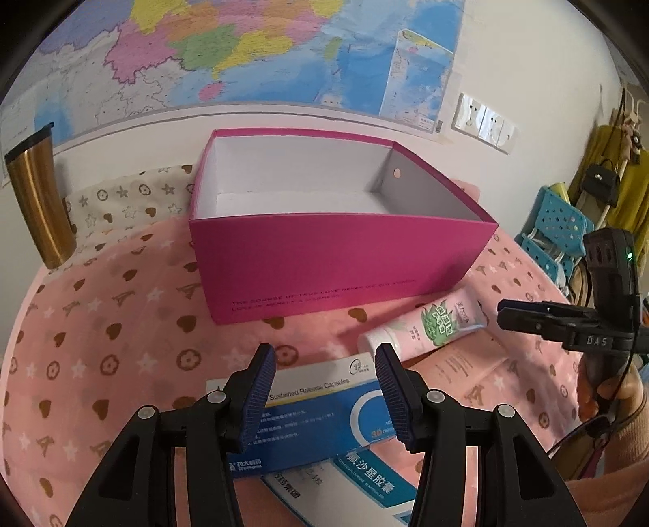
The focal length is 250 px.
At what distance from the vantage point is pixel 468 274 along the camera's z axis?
0.32 meters

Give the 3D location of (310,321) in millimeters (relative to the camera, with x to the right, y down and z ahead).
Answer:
(-14, 32, 222)

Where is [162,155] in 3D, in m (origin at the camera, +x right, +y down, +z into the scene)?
(-0.250, -0.197, 0.284)

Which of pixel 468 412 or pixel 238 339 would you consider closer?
pixel 468 412

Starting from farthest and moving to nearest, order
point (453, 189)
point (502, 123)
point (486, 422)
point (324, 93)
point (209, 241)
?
point (502, 123), point (324, 93), point (453, 189), point (209, 241), point (486, 422)

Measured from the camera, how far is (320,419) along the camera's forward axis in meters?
0.12

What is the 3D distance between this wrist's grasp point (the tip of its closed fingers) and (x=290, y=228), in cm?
7.5

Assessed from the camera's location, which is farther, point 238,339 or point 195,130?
point 195,130

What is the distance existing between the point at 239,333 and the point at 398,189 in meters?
0.33

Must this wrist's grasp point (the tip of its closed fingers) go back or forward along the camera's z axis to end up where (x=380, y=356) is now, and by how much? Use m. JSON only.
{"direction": "back", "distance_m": 0.021}

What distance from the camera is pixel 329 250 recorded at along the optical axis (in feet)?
0.57

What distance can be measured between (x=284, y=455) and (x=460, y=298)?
0.687ft

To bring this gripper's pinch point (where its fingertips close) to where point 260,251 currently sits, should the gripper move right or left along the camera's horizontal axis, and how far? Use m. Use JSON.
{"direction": "left", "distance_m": 0.042}

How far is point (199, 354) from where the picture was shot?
177mm

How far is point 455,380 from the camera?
168mm

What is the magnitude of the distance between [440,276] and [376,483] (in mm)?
214

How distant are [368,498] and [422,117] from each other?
535mm

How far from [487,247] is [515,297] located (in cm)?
12.2

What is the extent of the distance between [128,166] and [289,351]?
0.38m

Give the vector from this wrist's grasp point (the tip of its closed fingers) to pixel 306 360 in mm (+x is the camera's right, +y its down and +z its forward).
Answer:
(-15, 25, 62)

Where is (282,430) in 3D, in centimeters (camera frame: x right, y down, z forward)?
(-2.3, 7.6, 11.4)

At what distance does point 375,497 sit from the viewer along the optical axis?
10.9 centimetres

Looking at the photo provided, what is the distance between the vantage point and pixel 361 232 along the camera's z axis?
170mm

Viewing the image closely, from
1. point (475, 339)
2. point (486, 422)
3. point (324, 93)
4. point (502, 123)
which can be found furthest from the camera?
point (502, 123)

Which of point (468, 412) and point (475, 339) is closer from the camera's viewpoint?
point (468, 412)

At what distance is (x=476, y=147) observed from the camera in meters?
0.44

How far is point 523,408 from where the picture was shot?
0.17 meters
